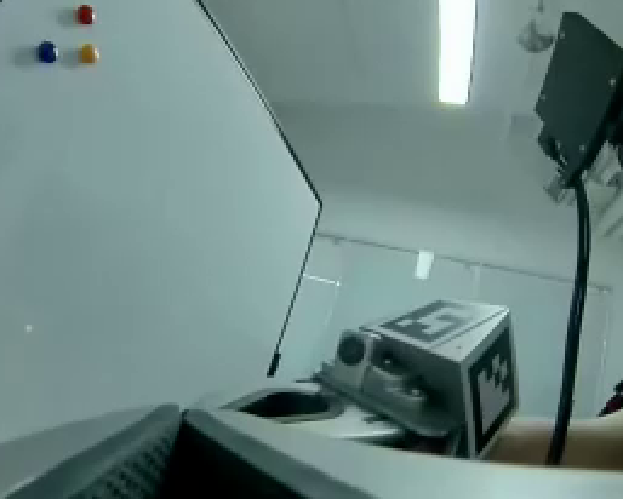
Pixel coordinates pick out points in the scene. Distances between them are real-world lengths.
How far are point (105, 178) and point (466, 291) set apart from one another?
3.52m

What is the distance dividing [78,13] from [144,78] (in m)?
0.16

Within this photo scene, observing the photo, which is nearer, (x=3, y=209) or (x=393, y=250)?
(x=3, y=209)

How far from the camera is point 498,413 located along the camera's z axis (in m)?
0.20

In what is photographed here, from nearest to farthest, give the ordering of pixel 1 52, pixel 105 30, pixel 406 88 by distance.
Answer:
pixel 1 52
pixel 105 30
pixel 406 88

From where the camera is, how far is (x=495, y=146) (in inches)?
141.38

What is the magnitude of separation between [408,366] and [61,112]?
49.4 centimetres

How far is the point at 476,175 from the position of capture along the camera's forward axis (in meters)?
3.60

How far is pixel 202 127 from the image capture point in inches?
27.09

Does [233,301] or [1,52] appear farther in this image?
[233,301]

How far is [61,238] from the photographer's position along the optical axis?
0.43 meters

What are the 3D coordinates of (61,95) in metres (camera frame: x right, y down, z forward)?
(-0.324, -0.213, 0.387)

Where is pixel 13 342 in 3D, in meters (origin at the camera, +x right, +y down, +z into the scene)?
(-0.385, 0.137, 0.372)

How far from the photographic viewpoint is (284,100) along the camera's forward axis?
3.85 metres

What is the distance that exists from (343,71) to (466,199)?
166.4 cm

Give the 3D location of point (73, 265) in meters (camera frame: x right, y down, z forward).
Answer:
(-0.338, 0.028, 0.453)

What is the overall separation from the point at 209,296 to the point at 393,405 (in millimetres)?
670

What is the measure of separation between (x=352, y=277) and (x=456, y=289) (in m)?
0.97

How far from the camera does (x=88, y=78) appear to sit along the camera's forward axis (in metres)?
0.42

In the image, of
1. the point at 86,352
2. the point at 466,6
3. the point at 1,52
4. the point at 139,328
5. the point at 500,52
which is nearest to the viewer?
the point at 1,52

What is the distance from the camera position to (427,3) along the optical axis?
2.43 meters

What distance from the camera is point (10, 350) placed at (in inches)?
14.57

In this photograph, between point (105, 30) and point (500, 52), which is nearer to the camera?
point (105, 30)
